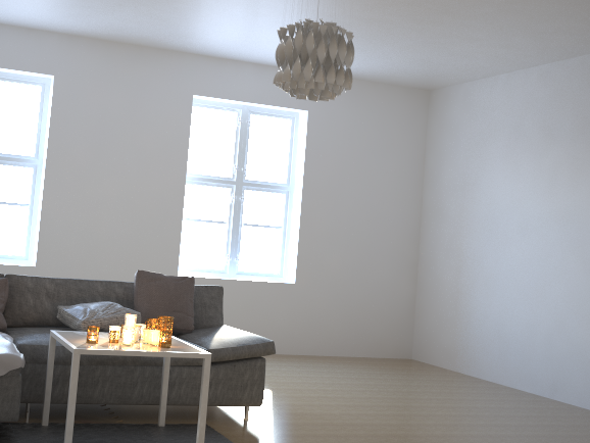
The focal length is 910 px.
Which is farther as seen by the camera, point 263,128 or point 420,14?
point 263,128

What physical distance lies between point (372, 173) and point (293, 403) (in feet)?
11.8

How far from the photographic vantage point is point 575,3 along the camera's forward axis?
19.6 ft

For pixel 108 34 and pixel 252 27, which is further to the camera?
pixel 108 34

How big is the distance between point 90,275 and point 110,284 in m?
2.28

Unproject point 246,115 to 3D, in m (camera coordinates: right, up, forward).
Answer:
(-0.48, 1.05, 8.92)

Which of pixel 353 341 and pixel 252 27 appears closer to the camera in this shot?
pixel 252 27

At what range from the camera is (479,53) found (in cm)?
763

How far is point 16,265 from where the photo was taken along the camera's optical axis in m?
7.84

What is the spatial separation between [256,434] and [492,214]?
405 cm

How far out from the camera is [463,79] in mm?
8768

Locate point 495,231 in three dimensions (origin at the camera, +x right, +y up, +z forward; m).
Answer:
(1.81, -0.08, 8.34)

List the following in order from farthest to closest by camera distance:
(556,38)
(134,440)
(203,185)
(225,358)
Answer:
(203,185), (556,38), (225,358), (134,440)

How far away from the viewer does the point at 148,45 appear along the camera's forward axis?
8.22 m

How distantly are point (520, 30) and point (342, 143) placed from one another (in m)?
2.72

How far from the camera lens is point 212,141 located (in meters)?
8.83

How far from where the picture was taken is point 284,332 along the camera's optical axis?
29.1 feet

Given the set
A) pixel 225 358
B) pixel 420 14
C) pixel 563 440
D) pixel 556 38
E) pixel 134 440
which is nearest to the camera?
pixel 134 440

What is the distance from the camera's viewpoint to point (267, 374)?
747 centimetres

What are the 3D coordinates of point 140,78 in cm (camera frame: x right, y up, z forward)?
(-143, 133, 826)

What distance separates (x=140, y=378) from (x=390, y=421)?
5.60ft

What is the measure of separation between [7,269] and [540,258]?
4.56 meters

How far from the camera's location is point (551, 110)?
25.4 ft
